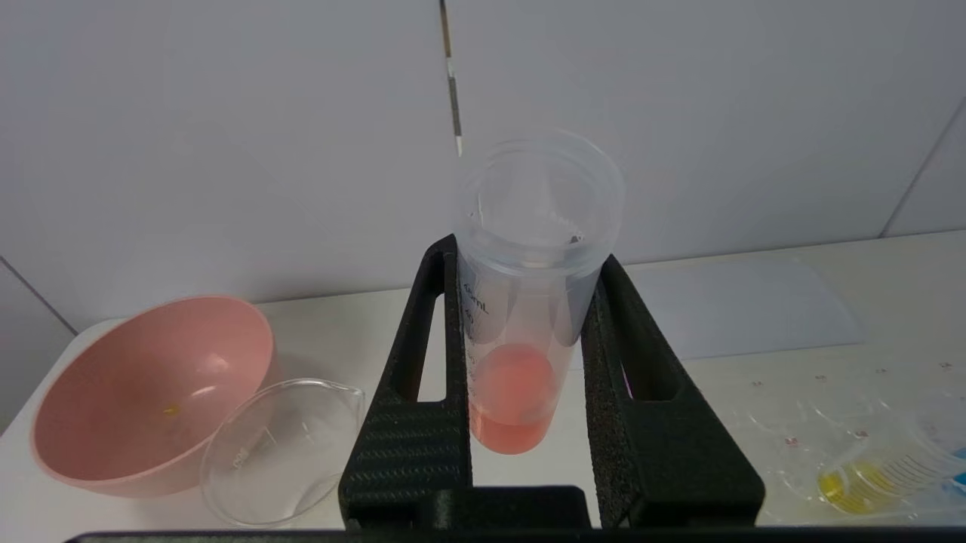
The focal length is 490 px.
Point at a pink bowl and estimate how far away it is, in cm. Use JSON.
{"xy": [143, 393], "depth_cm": 37.4}
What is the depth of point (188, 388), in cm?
38.9
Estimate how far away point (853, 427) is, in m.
0.331
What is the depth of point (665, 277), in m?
0.454
